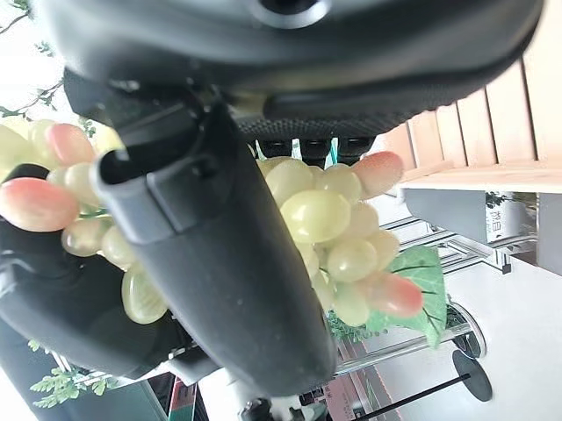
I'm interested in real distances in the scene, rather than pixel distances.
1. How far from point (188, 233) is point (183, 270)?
10mm
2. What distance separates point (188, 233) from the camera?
59mm
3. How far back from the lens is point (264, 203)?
66mm
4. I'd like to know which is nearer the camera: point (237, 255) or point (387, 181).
Point (237, 255)
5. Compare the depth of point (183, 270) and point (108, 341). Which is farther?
Point (108, 341)
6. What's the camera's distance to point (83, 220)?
110mm
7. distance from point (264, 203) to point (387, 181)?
75mm
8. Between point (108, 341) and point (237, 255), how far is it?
105mm
